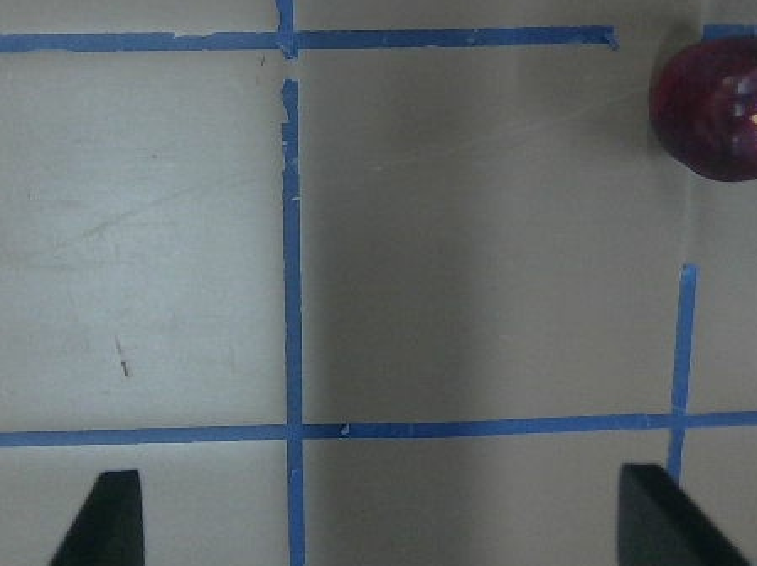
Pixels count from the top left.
how much further does the gripper need to advance to be level with the dark maroon apple
Tell me briefly. -> It's 23.3 centimeters.
distance left right from fingers to the dark maroon apple? Tell me briefly. -> Should be 19.7 centimeters to the right.
Homework: in the wrist camera image, how far above or below the gripper axis is the dark maroon apple? Tell me briefly. -> 8.3 centimeters up relative to the gripper axis.
